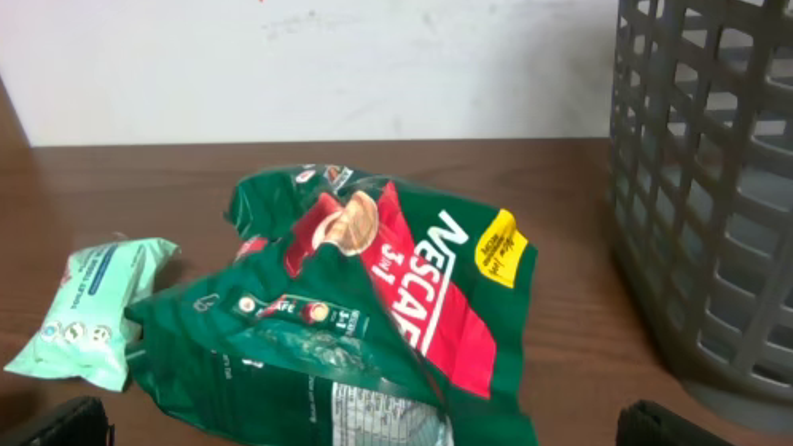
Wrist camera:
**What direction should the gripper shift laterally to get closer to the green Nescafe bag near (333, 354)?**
Left.

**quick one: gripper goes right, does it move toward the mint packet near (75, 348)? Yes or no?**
No.

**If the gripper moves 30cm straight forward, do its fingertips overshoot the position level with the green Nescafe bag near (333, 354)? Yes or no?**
Yes.

